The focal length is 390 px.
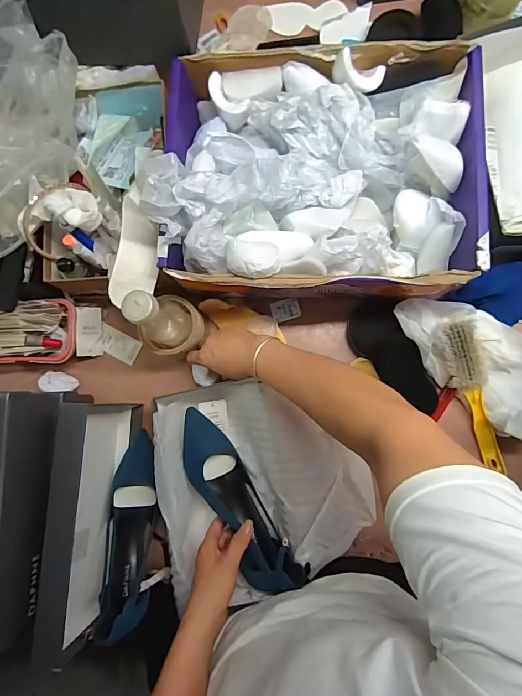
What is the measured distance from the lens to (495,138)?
60.0 cm

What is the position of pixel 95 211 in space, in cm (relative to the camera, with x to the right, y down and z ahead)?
(-21.4, -17.7, 51.1)

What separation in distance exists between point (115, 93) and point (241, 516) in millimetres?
663

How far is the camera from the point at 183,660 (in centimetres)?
41.6

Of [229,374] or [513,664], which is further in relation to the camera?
[229,374]

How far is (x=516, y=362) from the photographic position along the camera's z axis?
0.555m

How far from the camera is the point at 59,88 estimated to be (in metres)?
0.522

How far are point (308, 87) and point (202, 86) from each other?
0.491 ft

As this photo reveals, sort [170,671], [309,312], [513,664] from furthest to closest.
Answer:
[309,312] → [170,671] → [513,664]

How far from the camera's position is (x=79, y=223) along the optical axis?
1.666 feet

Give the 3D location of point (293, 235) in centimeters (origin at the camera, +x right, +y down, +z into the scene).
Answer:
(4.4, -14.9, 52.3)

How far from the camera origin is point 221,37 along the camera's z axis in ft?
2.256

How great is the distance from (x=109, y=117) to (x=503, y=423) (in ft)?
2.376

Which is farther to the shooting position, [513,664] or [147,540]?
[147,540]

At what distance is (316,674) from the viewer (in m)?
0.250

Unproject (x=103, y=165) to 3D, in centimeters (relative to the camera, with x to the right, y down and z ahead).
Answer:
(-25.4, -29.6, 63.8)

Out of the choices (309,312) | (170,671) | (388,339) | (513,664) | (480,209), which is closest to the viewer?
(513,664)

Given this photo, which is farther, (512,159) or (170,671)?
(512,159)

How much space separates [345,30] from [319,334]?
1.653 ft

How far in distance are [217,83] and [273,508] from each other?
0.606 metres

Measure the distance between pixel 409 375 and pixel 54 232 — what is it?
1.845 ft

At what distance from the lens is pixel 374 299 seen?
562 millimetres

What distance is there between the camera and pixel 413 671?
0.213 m
